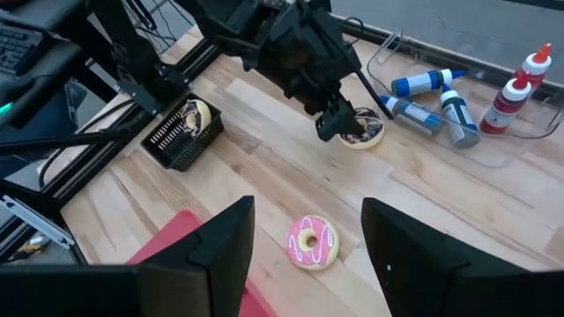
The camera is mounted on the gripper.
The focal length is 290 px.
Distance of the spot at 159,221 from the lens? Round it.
22 inches
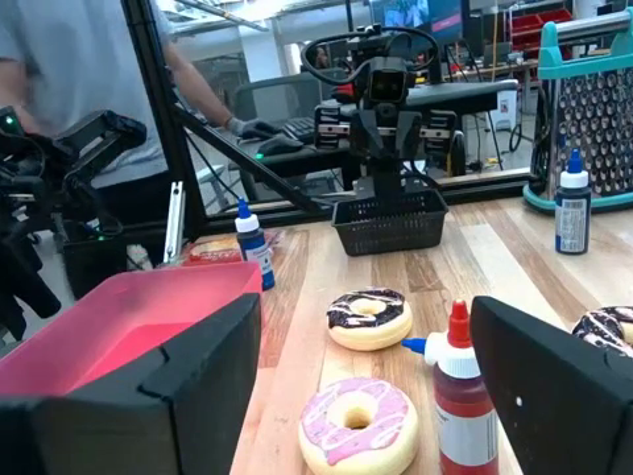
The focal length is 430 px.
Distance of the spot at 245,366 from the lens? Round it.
4 inches
